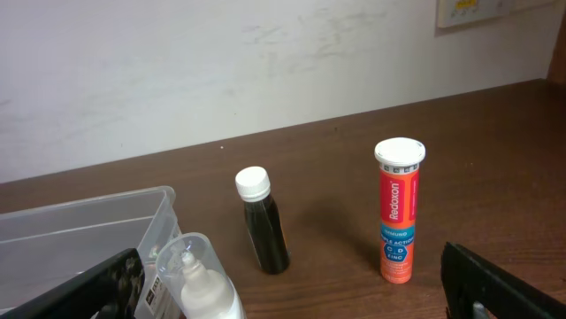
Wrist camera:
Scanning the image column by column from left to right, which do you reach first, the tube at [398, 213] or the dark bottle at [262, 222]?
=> The dark bottle.
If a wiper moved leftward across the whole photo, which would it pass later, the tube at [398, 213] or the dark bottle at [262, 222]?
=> The dark bottle.
